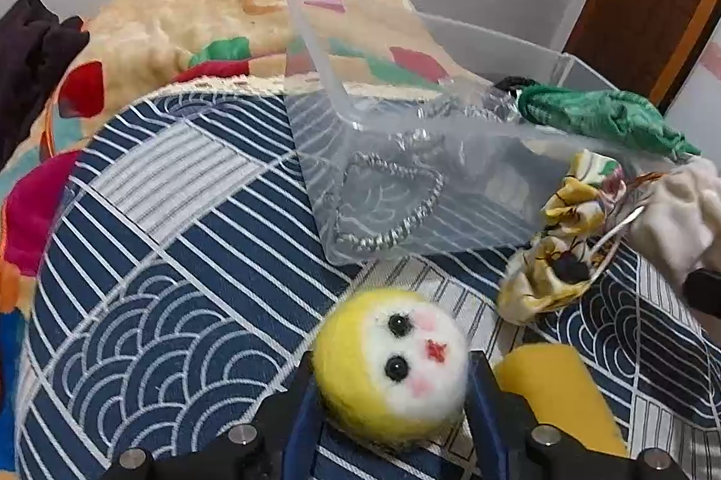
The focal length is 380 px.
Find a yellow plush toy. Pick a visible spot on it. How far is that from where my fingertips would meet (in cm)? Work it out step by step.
Where the fingertips would meet: at (395, 365), depth ≈ 13.1 cm
Yellow plush toy: at (390, 359), depth ≈ 10.0 cm
Forward = object depth - fingertip depth = 10.0 - 13.1 = -3.1 cm
Right of the fingertips ≈ -0.1 cm
Down from the fingertips ≈ -1.0 cm
Total distance = √(forward² + right² + down²) = √((-3.1)² + (-0.1)² + (-1.0)²) = 3.3 cm
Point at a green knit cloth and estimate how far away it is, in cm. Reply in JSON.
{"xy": [622, 117], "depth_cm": 15.2}
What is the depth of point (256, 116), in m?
0.21
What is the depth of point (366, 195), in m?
0.13
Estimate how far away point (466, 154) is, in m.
0.13
